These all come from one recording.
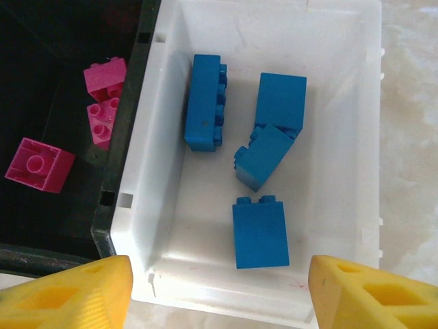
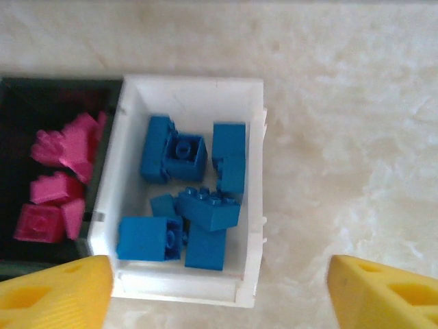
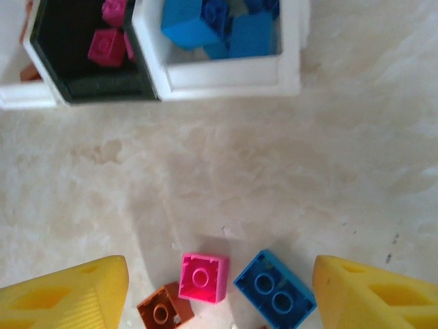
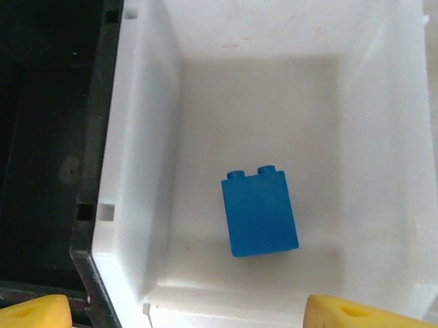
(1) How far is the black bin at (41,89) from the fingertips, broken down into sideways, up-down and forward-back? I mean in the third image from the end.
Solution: 0.162 m to the left, 0.031 m up, 0.182 m forward
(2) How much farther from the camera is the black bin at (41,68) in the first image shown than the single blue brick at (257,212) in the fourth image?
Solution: 0.047 m
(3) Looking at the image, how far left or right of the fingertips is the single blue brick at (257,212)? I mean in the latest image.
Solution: 0.035 m to the right
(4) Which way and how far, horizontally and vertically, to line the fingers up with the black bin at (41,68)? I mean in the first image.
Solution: 0.141 m to the left, 0.051 m up
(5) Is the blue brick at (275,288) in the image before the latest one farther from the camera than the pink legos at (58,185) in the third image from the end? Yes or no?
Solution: no
